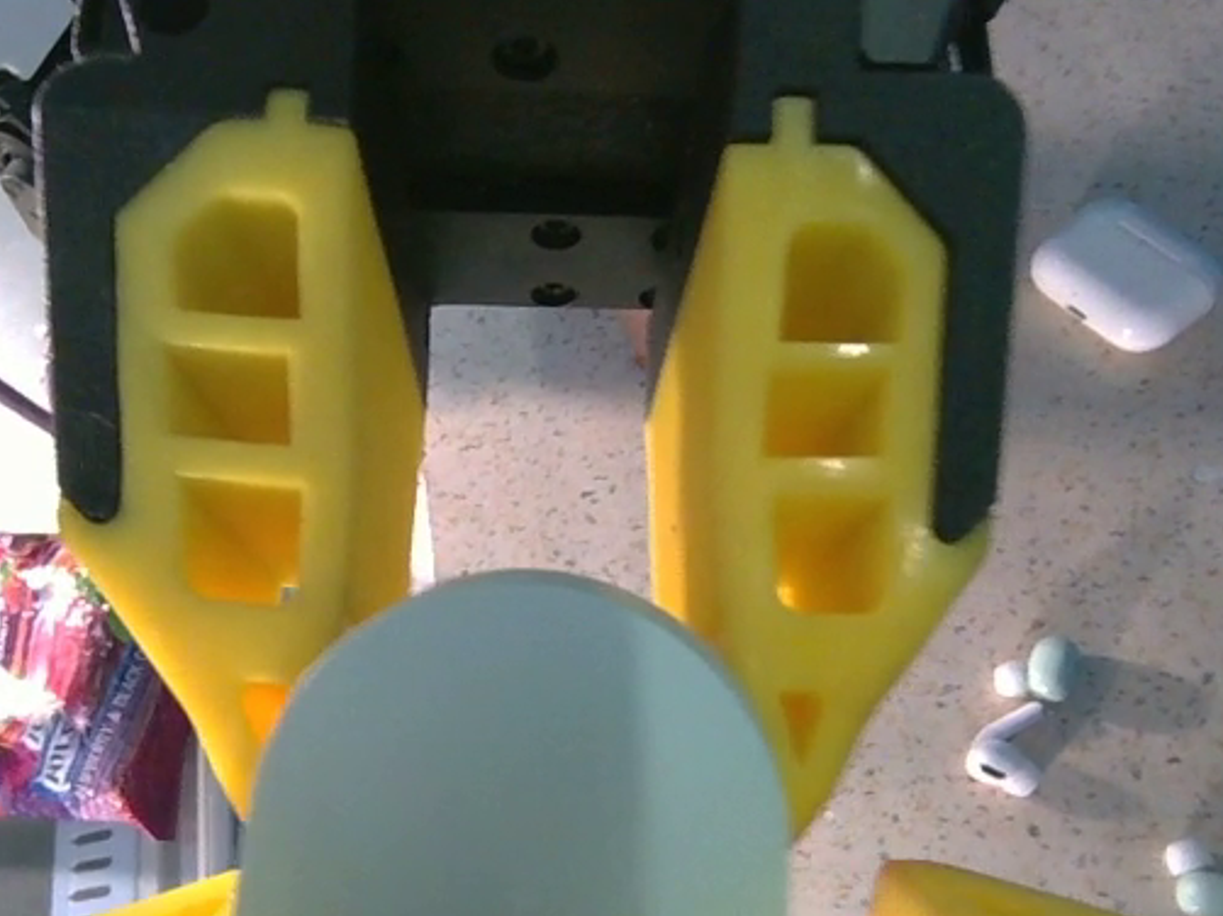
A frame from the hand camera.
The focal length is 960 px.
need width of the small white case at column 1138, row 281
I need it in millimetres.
56 millimeters
